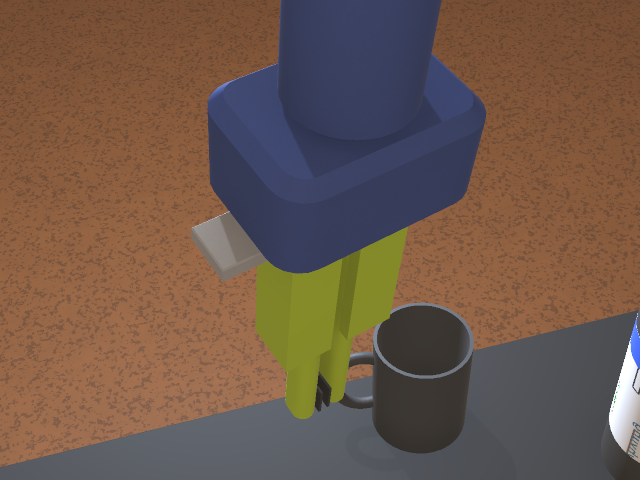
Of the mug at pixel (412, 398) and the spot at (114, 38), the one with the larger depth is the spot at (114, 38).
The spot at (556, 63) has a depth from the camera of 8 feet.
Looking through the camera, the spot at (383, 409) is about 3 feet away.
Along the camera's viewing axis, the spot at (624, 275) is 6 feet out.
The camera sees the spot at (213, 26) at a depth of 8 feet.
distance from the mug at pixel (412, 398) to the spot at (556, 63) is roughly 6 feet
Of the two, the spot at (633, 347) and the spot at (432, 2), the farther is the spot at (633, 347).
As the crow flies, the spot at (213, 26) to the spot at (432, 2) is 8 feet.
